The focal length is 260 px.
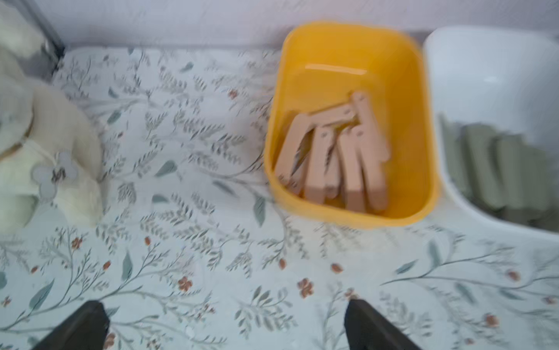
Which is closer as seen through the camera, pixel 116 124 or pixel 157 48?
pixel 116 124

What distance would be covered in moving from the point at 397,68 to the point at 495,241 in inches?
8.52

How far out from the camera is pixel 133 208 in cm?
29.0

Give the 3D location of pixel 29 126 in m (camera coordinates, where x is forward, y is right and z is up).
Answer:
(0.193, -0.222, 0.040)

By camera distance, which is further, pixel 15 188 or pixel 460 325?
pixel 460 325

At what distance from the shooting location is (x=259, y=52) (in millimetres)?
402

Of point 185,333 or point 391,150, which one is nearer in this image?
point 185,333

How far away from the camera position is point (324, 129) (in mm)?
331

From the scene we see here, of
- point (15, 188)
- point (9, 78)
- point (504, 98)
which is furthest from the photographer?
point (504, 98)

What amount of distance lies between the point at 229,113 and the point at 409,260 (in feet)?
0.87

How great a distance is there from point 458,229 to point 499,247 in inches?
1.80

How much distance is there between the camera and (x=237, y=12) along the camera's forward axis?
1.327 ft

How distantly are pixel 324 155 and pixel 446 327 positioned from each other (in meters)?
0.19

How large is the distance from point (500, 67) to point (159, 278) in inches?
19.70

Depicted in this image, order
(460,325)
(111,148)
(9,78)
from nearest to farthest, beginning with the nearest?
(9,78)
(460,325)
(111,148)

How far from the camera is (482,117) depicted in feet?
1.24

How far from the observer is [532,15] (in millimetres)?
427

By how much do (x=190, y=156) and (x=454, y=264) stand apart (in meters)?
0.31

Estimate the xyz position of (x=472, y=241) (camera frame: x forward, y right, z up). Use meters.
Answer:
(0.317, 0.197, -0.064)

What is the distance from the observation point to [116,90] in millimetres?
354

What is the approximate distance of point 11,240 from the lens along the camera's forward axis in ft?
0.85

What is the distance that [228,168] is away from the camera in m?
0.32

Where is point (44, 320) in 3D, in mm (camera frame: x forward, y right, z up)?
(235, -246, -145)
